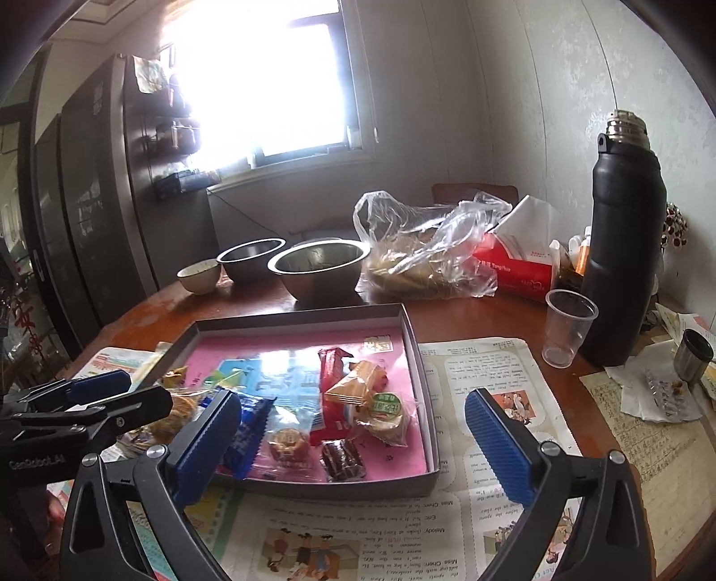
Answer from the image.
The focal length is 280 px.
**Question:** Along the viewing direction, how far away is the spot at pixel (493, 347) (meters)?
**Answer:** 0.297 m

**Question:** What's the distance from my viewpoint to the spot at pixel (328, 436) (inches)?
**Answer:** 7.5 in

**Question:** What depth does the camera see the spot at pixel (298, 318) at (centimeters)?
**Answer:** 35.0 cm

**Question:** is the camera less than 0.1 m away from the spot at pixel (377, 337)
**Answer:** no

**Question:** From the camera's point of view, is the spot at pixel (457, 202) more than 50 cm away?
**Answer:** yes

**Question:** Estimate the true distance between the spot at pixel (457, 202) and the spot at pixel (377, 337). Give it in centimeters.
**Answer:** 99.1 cm

